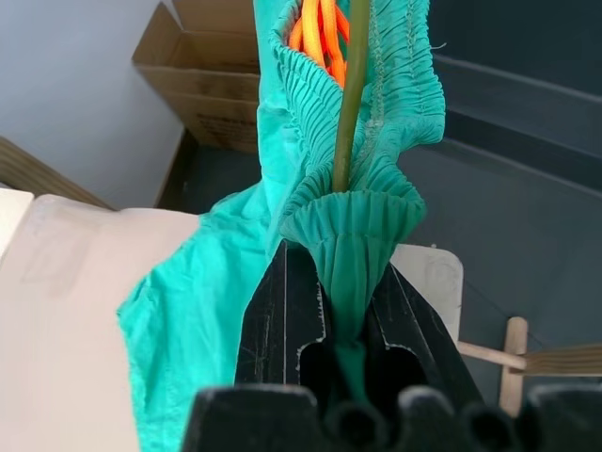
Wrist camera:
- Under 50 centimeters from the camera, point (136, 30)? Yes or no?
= No
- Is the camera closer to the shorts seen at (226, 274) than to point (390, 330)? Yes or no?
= No
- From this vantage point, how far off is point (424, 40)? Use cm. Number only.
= 12.1
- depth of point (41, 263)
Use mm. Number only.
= 355
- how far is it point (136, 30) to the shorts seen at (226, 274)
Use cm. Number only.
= 81.3
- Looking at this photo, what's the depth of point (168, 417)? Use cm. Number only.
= 27.0
